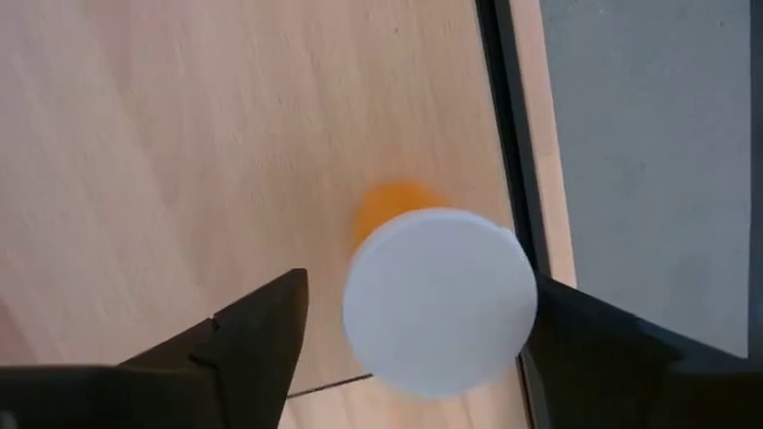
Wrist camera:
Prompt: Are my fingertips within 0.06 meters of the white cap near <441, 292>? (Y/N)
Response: Y

